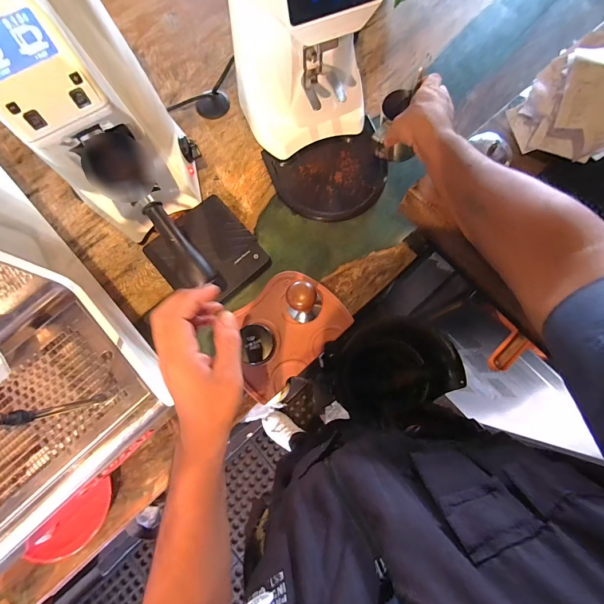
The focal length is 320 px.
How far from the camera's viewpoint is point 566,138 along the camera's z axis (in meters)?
0.446

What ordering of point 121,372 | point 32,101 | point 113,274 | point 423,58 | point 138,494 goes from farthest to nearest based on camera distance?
point 423,58 > point 113,274 > point 138,494 > point 121,372 > point 32,101

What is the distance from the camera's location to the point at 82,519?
1.651 feet

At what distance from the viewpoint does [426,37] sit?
66.9 cm

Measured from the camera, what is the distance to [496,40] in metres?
0.672

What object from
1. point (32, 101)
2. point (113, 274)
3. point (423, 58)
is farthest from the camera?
point (423, 58)

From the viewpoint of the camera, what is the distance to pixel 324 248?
1.869ft

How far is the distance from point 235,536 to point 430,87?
0.701 meters

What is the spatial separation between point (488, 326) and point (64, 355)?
0.658 metres

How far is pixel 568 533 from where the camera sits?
192mm

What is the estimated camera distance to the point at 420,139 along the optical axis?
41.2cm

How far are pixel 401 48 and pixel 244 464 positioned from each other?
1.374 metres

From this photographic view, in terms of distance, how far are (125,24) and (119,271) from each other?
541 mm

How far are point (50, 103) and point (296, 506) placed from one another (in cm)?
45.6

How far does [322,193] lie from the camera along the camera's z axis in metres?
0.591

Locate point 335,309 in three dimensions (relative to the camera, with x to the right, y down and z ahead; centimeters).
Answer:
(5.6, 1.2, 54.0)

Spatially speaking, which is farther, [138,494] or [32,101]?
[138,494]

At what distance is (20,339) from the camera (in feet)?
1.309

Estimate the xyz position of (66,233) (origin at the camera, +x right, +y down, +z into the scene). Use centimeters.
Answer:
(-41.8, -12.3, 57.7)

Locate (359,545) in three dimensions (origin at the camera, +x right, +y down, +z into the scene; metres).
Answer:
(0.047, 0.200, 0.265)

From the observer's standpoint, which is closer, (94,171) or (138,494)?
(94,171)

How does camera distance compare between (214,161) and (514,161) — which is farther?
(214,161)

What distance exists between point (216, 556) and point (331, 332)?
0.322 m
